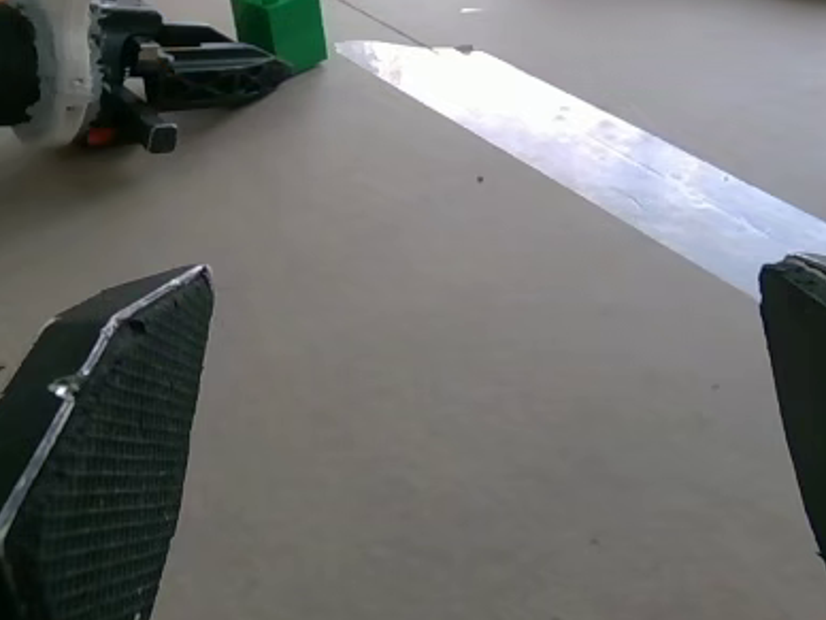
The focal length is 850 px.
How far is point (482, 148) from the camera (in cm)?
35.2
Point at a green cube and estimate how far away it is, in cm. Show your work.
Location: (275, 9)
Opposite edges: (237, 29), (319, 16)
Apparent size = √((319 − 237)² + (29 − 16)²) = 83 px
Physical size ≈ 3.9 cm
Depth = focal length × physical size ÷ apparent size = 850 × 3.9 ÷ 83 = 39.9 cm
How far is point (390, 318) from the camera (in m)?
0.27
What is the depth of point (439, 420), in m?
0.24
